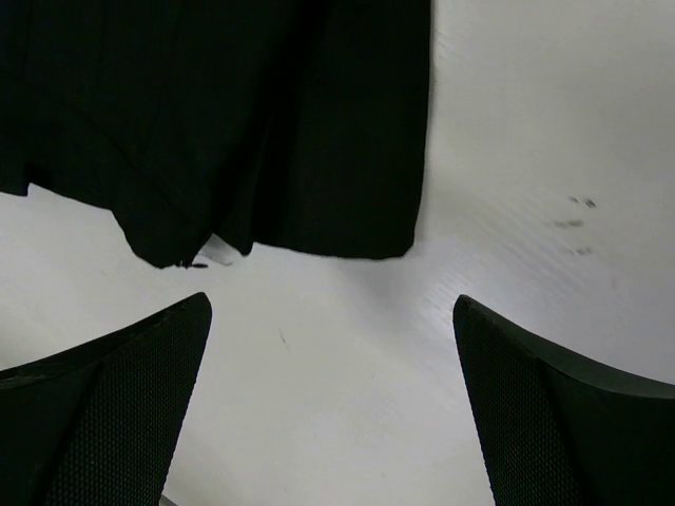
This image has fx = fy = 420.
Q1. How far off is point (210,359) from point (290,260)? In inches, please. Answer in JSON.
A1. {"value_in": 4.2}

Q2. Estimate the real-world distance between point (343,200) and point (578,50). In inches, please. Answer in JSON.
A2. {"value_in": 4.4}

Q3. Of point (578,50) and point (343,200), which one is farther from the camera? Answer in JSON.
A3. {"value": "point (343,200)"}

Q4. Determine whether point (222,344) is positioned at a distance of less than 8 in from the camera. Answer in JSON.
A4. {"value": false}

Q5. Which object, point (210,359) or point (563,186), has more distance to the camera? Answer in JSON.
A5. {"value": "point (210,359)"}

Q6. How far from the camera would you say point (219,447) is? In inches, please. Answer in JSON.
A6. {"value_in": 12.6}

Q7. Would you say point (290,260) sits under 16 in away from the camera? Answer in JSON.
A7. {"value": true}

